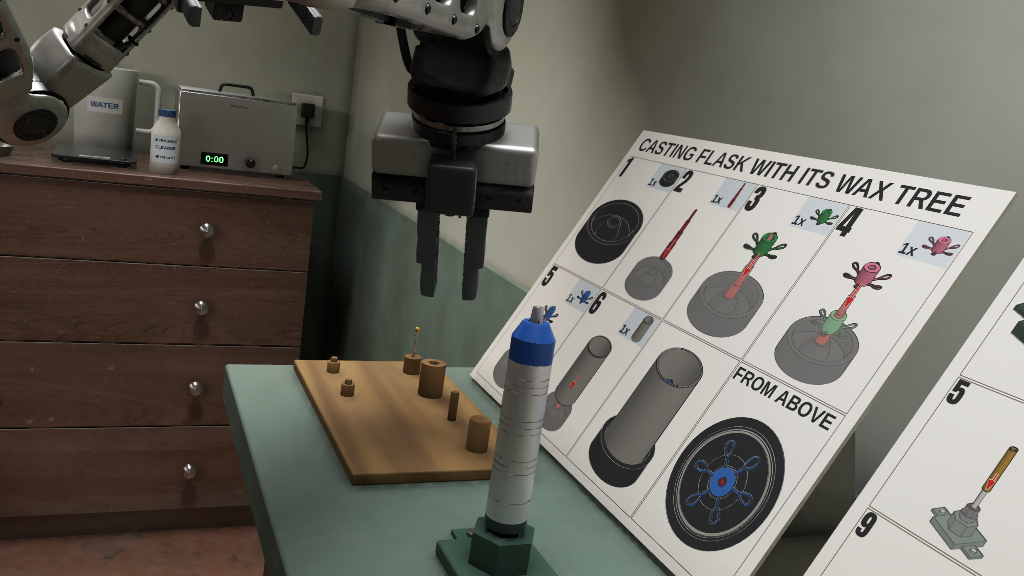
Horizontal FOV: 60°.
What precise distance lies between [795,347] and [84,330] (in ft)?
5.76

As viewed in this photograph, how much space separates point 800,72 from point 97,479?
1.82 metres

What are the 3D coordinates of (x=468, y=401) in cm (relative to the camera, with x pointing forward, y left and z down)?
(78.9, 3.9, 10.1)

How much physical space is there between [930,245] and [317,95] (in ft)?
6.96

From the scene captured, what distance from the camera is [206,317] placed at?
2023 millimetres

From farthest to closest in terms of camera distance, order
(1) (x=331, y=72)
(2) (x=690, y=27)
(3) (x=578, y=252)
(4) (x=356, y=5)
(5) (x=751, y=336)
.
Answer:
(1) (x=331, y=72) > (2) (x=690, y=27) > (3) (x=578, y=252) > (5) (x=751, y=336) > (4) (x=356, y=5)

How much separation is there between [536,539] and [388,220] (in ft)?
5.03

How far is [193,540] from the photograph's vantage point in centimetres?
211.5

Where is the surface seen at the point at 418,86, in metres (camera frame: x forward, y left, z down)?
(0.585, 0.062, -0.133)

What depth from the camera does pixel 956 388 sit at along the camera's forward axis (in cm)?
48.5

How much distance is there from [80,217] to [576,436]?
1542 mm

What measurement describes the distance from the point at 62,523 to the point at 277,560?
1.80 meters

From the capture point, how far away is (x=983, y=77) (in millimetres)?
646

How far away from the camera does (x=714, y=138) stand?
0.94 meters

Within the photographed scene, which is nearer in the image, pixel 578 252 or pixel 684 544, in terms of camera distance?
pixel 684 544

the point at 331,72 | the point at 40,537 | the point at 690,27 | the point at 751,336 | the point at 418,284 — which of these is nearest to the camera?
the point at 751,336

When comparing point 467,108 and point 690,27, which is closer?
point 467,108

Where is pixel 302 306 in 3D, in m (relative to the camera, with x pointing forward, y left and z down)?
(2.103, 0.497, 0.044)

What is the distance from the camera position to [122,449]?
2.02 meters

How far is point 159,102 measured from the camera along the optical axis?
2.20 metres

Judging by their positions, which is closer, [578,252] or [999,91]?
[999,91]

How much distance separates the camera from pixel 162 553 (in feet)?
6.70

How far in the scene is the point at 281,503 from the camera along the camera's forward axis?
576 millimetres
